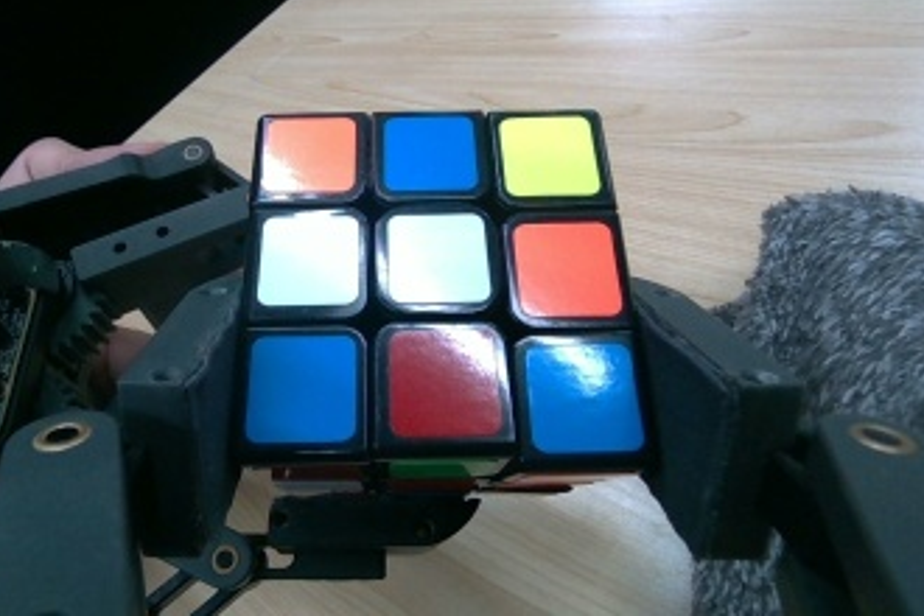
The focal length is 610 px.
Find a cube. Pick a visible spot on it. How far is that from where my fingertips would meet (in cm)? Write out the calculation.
Where the fingertips would meet: pixel (427, 315), depth ≈ 11.2 cm
Cube: pixel (438, 281), depth ≈ 8.9 cm
Forward = object depth − fingertip depth = 8.9 − 11.2 = -2.3 cm
Right of the fingertips ≈ 0.0 cm
Down from the fingertips ≈ -0.6 cm
Straight-line distance = √(forward² + right² + down²) = √((-2.3)² + 0.0² + (-0.6)²) = 2.4 cm
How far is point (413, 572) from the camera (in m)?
0.184
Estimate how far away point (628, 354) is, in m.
0.085
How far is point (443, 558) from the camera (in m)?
0.184
